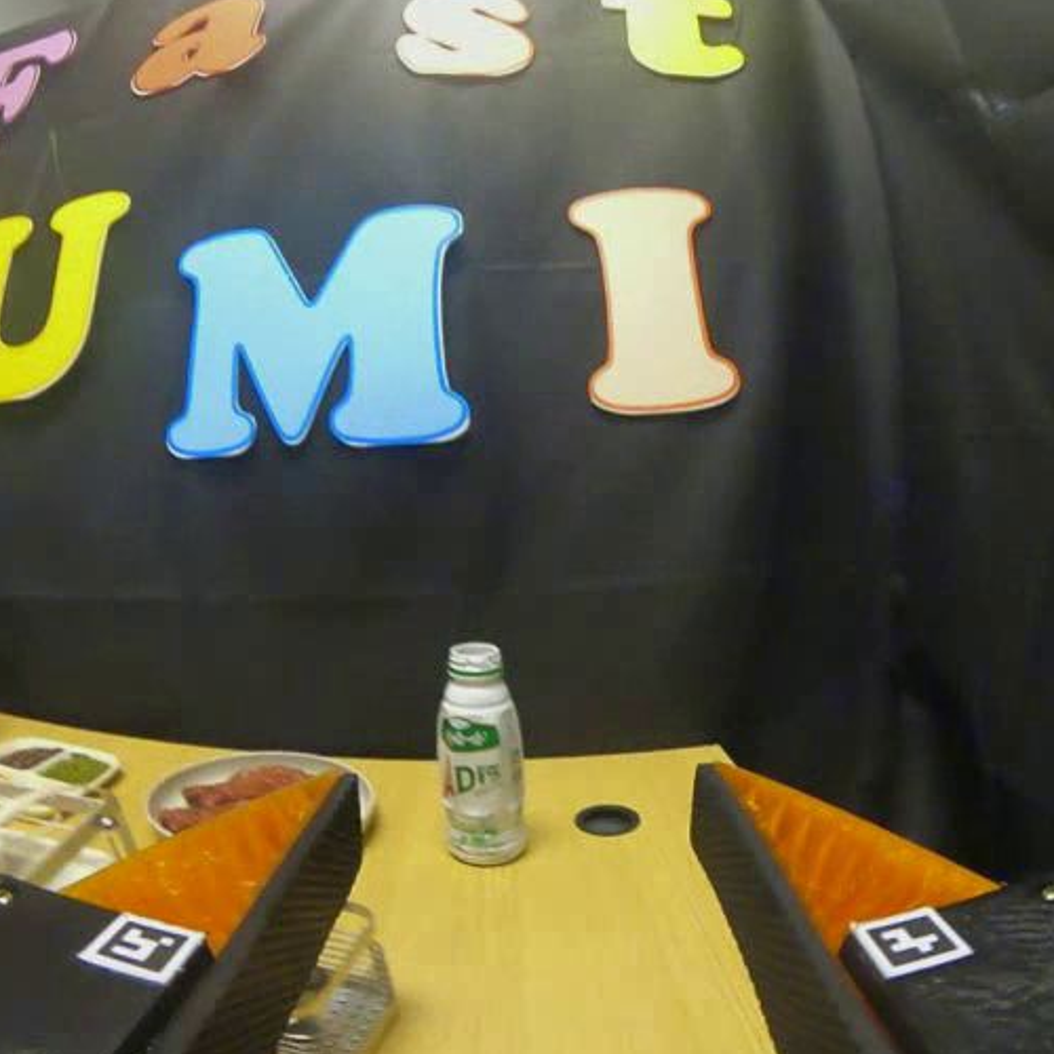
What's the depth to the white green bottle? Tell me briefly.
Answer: From the viewpoint of this photo, the white green bottle is 440 mm away.
